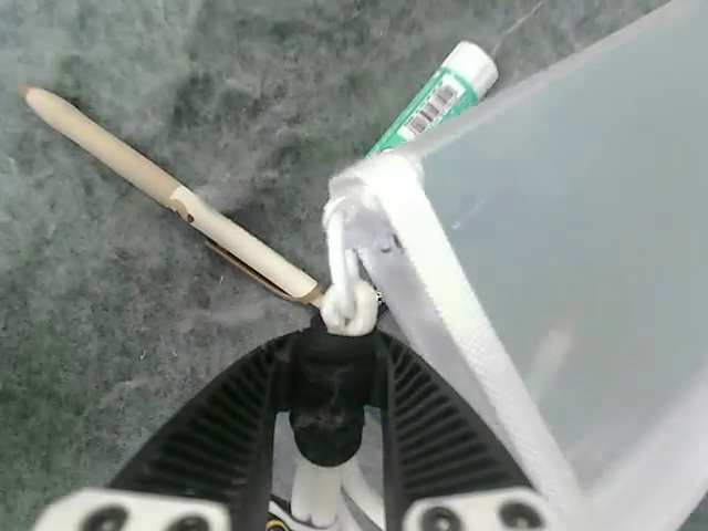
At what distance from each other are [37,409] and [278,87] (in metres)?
0.165

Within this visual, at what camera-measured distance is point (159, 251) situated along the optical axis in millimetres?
203

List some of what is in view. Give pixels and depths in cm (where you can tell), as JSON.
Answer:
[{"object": "tabletop", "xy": [90, 311], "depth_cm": 20.3}, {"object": "pouch", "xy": [553, 254]}]

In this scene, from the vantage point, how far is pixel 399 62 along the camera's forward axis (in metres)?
0.202

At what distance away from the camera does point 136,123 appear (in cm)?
19.7

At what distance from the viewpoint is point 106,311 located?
0.669 ft

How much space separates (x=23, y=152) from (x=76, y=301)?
0.062m

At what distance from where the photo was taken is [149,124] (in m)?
0.197

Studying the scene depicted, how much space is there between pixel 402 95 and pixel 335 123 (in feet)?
0.096

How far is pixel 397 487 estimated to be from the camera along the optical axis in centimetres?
8.3

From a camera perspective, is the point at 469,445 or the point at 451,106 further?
the point at 451,106

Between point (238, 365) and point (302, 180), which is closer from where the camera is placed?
point (238, 365)

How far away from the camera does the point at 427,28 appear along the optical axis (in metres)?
0.201

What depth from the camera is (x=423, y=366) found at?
11.2cm

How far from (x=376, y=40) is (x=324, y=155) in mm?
50

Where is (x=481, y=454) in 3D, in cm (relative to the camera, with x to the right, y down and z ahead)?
(2.1, 3.3, 8.9)

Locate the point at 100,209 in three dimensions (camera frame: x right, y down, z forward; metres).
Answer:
(-0.105, -0.023, 0.200)

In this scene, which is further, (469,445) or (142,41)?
(142,41)
